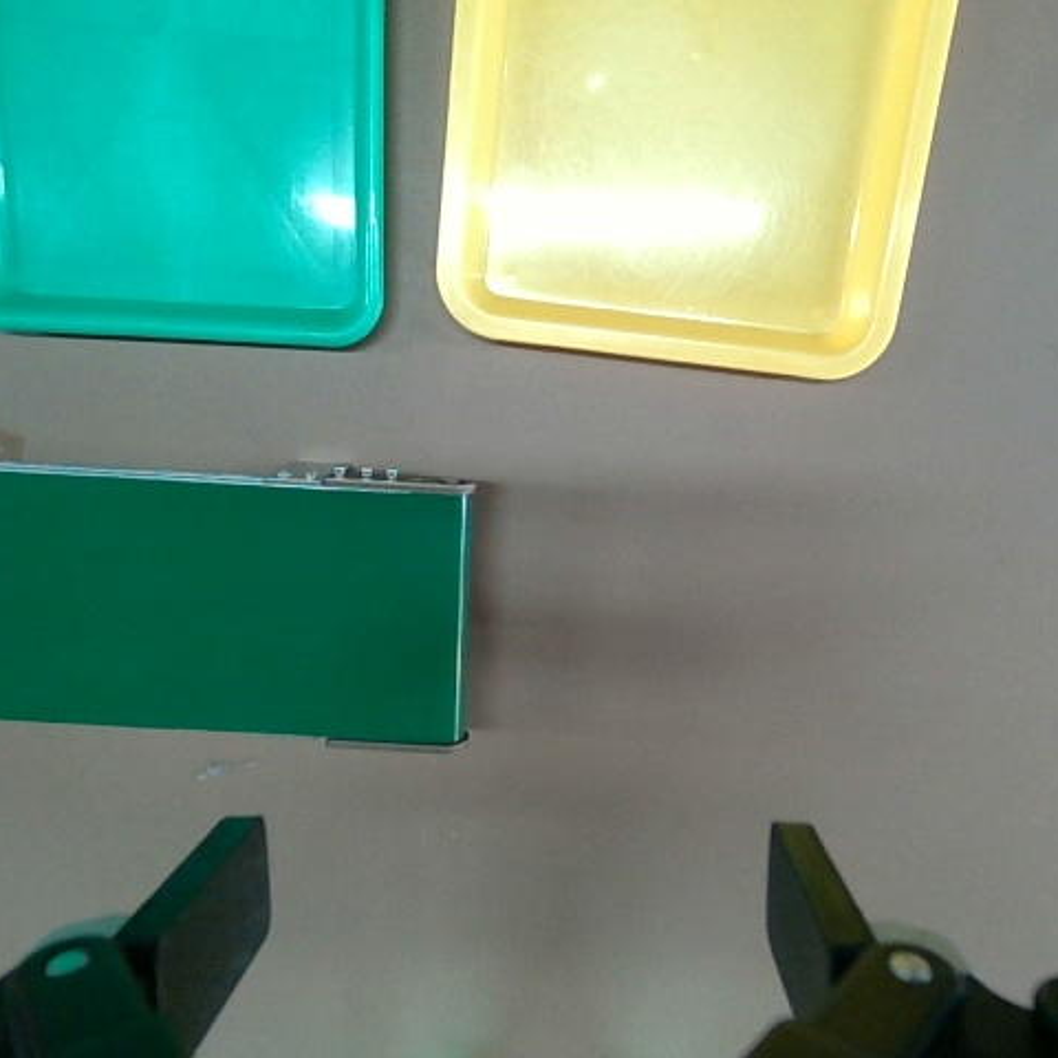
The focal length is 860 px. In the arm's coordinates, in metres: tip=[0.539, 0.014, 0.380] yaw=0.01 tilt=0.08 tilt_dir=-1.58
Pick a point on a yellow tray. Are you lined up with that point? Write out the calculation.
Yellow tray: pixel (682, 177)
Going straight down, the gripper lands at: (560, 507)
Offset right in the image ≈ 0.075 m
Offset up in the image ≈ 0.195 m
Image right, in the arm's axes = (cos(yaw), sin(yaw)) = (cos(0.01), sin(0.01)) = (1.000, 0.010)
Image up, in the arm's axes = (-sin(yaw), cos(yaw)) = (-0.010, 1.000)
Move = offset right * image right + offset up * image up = 0.075 * (1.000, 0.010) + 0.195 * (-0.010, 1.000) = (0.073, 0.196) m
Target = tip + move = (0.539, 0.014) + (0.073, 0.196) = (0.612, 0.210) m
Distance to move = sqrt(0.073^2 + 0.196^2) = 0.209 m
Lined up (within 0.02 m)? 0.209 >= 0.02, so no
